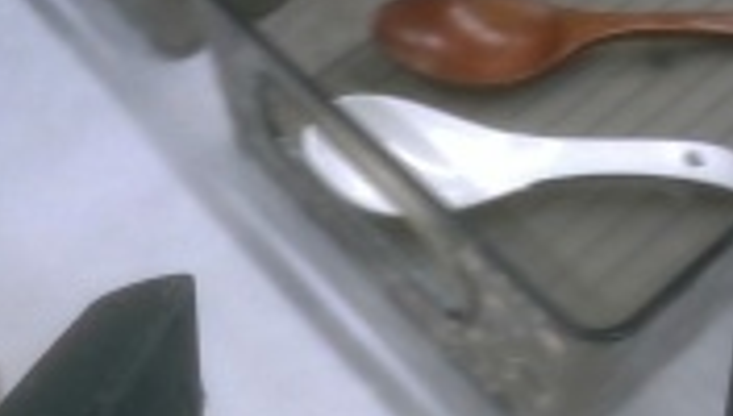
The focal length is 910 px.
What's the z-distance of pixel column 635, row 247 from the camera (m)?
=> 0.270m
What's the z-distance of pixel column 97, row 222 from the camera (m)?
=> 0.288m
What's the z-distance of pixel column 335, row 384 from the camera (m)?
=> 0.254m
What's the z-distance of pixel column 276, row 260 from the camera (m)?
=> 0.277m
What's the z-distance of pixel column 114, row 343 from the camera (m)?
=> 0.084m
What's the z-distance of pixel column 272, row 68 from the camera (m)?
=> 0.225m
